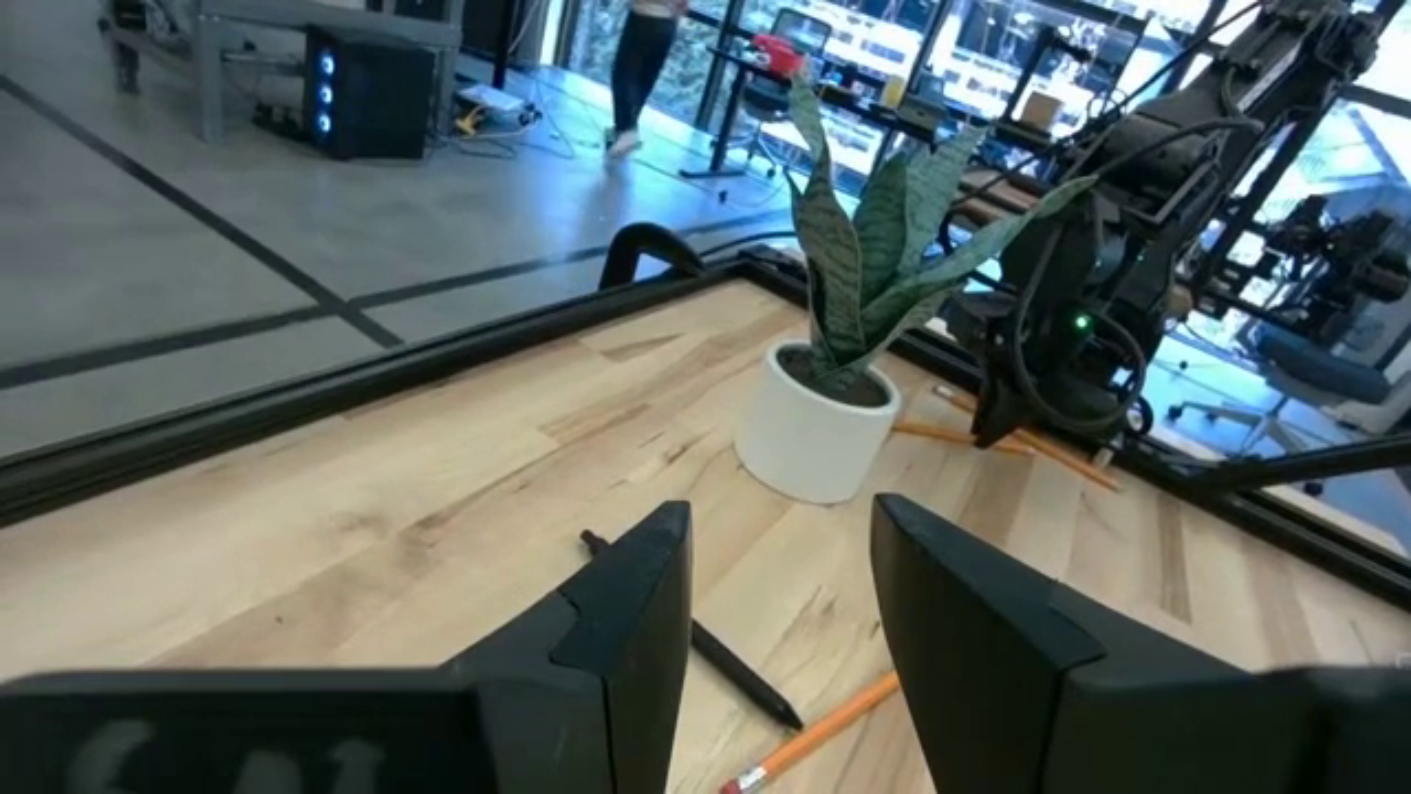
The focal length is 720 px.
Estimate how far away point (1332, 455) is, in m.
0.62
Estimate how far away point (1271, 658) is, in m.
0.49
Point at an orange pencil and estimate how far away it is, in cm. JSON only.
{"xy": [801, 746], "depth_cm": 31.1}
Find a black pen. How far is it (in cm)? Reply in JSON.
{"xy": [717, 653], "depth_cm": 33.8}
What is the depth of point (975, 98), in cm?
397.6
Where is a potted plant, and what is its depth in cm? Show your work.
Location: (816, 428)
Endpoints: (844, 500), (938, 146)
Apparent span = sqrt((938 - 844)**2 + (500 - 146)**2) = 366 px
Real span ~ 23.1 cm
Distance = focal length * real span / apparent span = 720 * 23.1 / 366 = 45.4 cm
